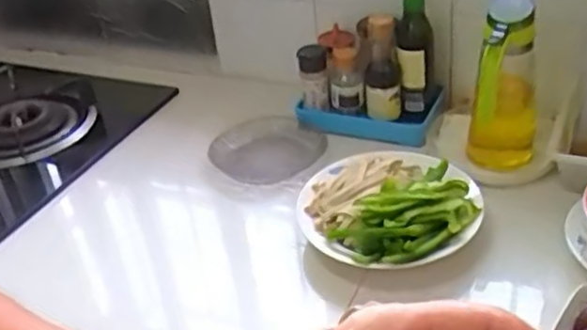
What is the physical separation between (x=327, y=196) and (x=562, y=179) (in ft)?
0.968

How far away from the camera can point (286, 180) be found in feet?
2.901

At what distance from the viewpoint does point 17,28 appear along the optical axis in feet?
4.438

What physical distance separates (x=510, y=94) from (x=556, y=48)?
3.03 inches

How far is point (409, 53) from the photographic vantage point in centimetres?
88.7

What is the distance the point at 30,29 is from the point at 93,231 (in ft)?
2.077

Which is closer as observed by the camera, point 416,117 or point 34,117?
point 416,117

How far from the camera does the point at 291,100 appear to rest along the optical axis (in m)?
1.098

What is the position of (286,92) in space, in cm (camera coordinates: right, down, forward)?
(-1.0, -11.3, 109.6)

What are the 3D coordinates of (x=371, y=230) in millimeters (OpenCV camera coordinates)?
(79, 66, 707)

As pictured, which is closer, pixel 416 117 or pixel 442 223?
pixel 442 223

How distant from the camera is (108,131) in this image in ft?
3.774

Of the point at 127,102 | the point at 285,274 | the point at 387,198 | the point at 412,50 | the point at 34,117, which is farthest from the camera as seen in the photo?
the point at 285,274

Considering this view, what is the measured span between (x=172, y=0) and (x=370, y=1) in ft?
1.128

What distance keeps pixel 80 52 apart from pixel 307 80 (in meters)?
0.499

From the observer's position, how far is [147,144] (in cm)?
116.3

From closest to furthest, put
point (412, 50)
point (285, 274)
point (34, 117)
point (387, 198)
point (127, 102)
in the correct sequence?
point (387, 198)
point (412, 50)
point (34, 117)
point (127, 102)
point (285, 274)

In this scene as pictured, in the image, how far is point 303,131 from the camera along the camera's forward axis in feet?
3.107

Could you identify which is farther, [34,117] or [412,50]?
[34,117]

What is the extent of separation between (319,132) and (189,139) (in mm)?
289

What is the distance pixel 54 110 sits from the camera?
1.069 metres

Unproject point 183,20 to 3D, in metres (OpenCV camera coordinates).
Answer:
(-0.174, -0.230, 1.121)

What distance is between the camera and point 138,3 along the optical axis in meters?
1.140
